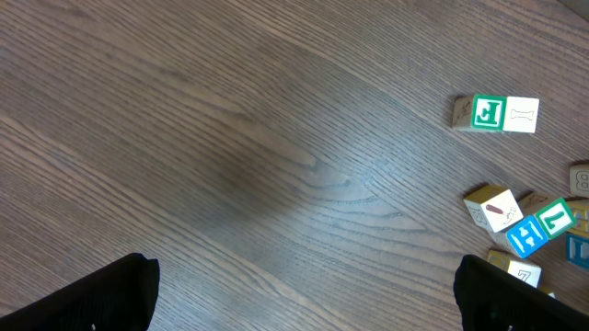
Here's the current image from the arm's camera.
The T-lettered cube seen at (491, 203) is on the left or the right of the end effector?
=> right
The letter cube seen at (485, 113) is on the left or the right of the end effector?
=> right
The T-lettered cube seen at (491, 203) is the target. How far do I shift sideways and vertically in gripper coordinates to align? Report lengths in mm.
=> right: 179 millimetres, down: 77 millimetres
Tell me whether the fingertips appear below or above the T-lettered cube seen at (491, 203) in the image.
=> below
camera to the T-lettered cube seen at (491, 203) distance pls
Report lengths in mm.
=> 270 millimetres
